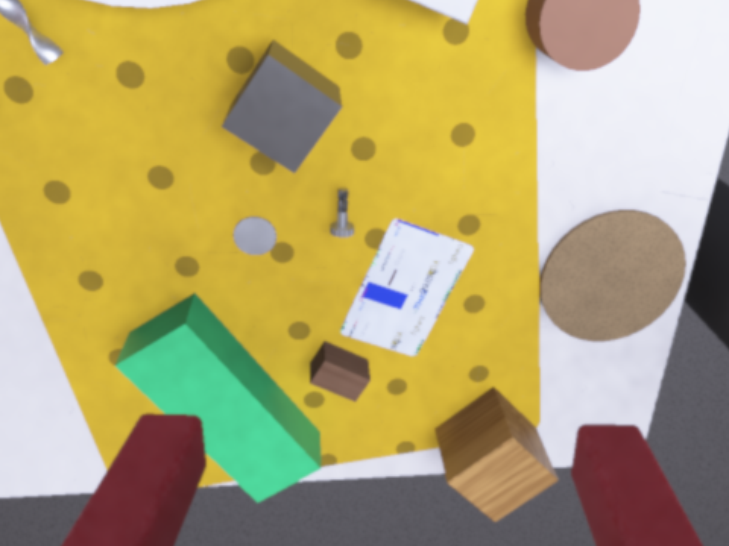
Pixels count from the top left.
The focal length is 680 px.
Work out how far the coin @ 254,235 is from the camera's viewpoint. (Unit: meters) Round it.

0.40 meters.

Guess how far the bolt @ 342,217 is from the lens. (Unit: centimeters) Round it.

38 centimeters.

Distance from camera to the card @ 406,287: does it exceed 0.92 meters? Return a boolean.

False

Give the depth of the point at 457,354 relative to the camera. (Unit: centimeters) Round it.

45 centimeters.

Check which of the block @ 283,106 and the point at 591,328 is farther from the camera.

The point at 591,328.

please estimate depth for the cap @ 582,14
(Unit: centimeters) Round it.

32 centimeters.

